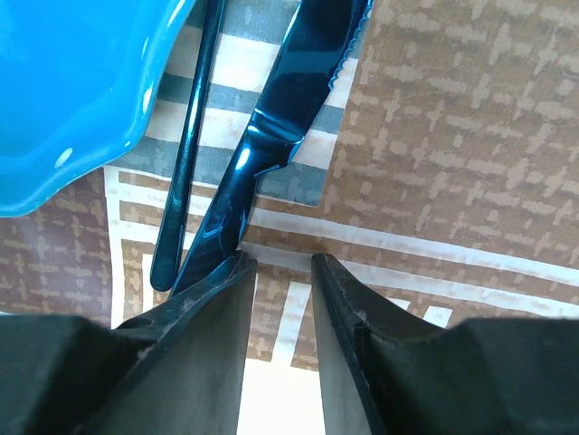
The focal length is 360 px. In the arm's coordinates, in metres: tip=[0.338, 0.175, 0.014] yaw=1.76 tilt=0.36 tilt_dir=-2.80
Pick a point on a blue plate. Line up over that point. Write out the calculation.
Blue plate: pixel (83, 62)
Where the gripper would land: (281, 258)
Offset right in the picture ≈ -0.059 m
Offset up in the picture ≈ 0.076 m
Picture right, in the arm's axes = (cos(yaw), sin(yaw)) = (cos(1.76), sin(1.76)) = (-0.188, 0.982)
Picture up, in the arm's axes = (-sin(yaw), cos(yaw)) = (-0.982, -0.188)
Move = offset right × picture right + offset up × picture up = -0.059 × (-0.188, 0.982) + 0.076 × (-0.982, -0.188) = (-0.064, -0.072) m
New position = tip + move = (0.338, 0.175) + (-0.064, -0.072) = (0.274, 0.103) m
Distance to move = √((-0.064)² + (-0.072)²) = 0.096 m
Lined up before moving (within 0.02 m)? 0.096 ≥ 0.02, so no
